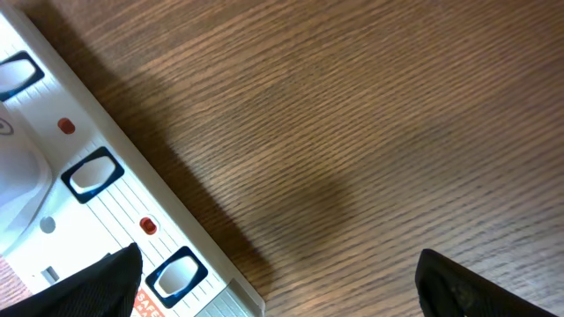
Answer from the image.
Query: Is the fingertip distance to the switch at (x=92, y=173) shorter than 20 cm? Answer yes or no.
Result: Yes.
